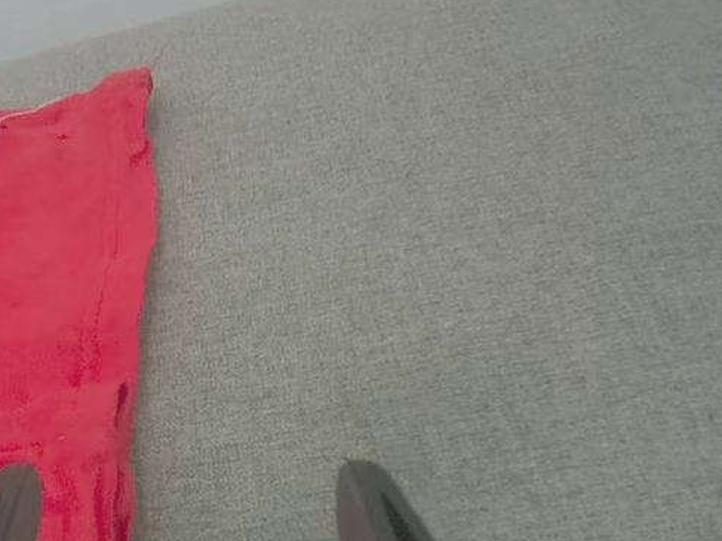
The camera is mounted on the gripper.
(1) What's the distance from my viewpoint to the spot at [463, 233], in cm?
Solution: 24 cm
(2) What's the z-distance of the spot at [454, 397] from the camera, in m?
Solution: 0.20 m
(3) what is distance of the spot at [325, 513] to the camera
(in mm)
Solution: 182 mm
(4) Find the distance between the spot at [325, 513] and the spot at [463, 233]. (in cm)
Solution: 10 cm
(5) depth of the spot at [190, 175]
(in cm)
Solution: 27 cm
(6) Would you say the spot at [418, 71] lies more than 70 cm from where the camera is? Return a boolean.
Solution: false
